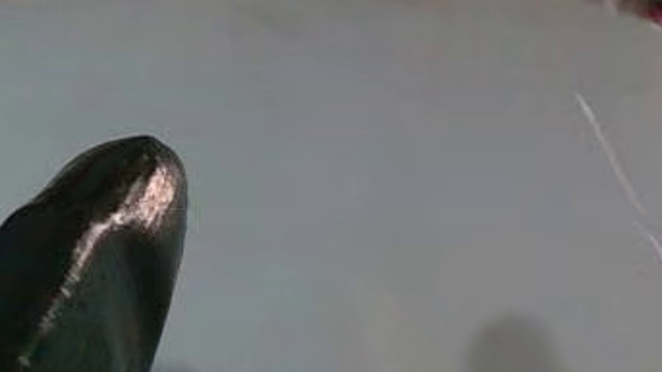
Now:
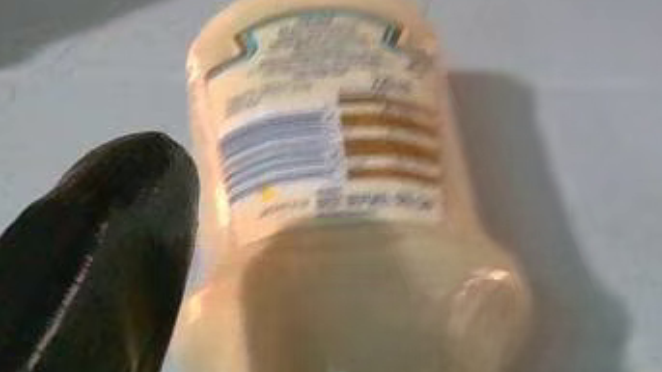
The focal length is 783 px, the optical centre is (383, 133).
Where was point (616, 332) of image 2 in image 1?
out of view
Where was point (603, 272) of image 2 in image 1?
out of view
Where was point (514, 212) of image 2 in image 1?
out of view
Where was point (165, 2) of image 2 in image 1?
out of view
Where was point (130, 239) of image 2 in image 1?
on the gripper
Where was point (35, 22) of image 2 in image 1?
out of view
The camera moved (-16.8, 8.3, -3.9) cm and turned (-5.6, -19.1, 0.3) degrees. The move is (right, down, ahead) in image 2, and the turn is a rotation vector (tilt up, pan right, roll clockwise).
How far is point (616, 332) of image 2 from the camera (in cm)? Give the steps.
Match in image 1: out of view, so can't triangulate
Estimated depth ≈ 16.4 cm
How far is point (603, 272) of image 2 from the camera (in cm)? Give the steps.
Match in image 1: out of view, so can't triangulate
Estimated depth ≈ 17.7 cm
